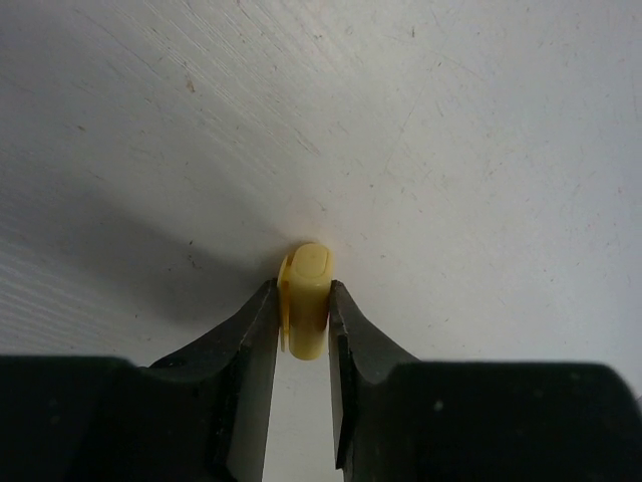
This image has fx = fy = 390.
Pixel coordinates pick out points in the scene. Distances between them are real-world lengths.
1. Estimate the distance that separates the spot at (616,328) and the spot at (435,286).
About 21.7 centimetres
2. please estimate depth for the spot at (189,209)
About 11.9 centimetres
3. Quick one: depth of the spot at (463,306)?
About 20.6 centimetres
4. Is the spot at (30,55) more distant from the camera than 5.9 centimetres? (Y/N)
Y
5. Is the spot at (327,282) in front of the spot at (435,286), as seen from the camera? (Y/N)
Y
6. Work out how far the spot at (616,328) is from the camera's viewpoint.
About 30.4 centimetres
